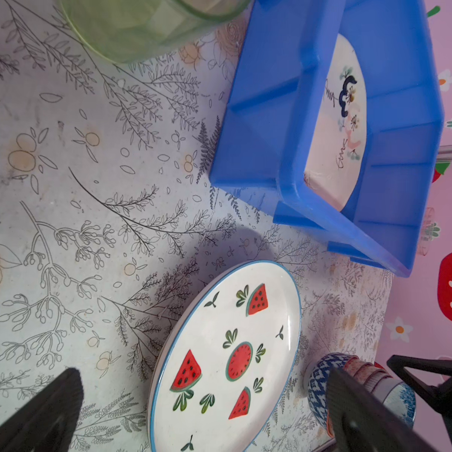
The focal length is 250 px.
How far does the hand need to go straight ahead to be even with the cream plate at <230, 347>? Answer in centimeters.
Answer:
12.2 centimeters forward.
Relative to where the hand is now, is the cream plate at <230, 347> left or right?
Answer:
Looks like right.
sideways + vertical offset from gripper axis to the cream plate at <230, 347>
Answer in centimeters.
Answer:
Move 2.7 centimeters right and 12.2 centimeters down.
